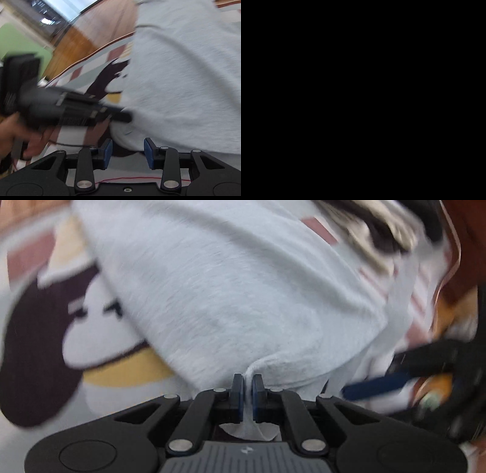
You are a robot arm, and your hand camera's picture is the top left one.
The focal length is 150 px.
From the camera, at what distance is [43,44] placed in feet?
3.850

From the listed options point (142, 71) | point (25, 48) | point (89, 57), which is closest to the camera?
point (142, 71)

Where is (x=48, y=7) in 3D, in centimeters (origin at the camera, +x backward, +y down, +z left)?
(-164.6, -133.4, 104.5)

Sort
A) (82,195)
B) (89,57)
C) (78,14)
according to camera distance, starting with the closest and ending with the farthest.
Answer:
(82,195) < (89,57) < (78,14)

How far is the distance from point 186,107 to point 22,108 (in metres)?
0.233

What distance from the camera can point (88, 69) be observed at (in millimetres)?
519

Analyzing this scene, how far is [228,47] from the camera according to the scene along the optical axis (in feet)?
0.671

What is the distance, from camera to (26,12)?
5.961 feet

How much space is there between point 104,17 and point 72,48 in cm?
27.9

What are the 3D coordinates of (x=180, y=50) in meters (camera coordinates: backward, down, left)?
(-0.268, -0.097, -0.120)

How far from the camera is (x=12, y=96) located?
156 mm

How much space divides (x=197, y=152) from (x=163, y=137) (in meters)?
0.123

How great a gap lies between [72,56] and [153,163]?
0.788 meters

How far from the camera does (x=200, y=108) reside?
0.190 meters

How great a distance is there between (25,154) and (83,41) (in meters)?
0.728

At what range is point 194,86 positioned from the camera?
21.3 centimetres

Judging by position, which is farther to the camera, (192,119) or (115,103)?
(115,103)

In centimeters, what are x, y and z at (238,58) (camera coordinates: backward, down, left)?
(-17.9, -7.0, -19.2)

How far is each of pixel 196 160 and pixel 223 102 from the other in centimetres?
14.2

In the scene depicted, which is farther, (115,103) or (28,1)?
(28,1)

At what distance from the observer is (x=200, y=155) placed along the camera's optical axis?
0.258ft

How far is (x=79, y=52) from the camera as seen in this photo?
71.6 centimetres

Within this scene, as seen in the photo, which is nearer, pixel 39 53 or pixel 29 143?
pixel 29 143
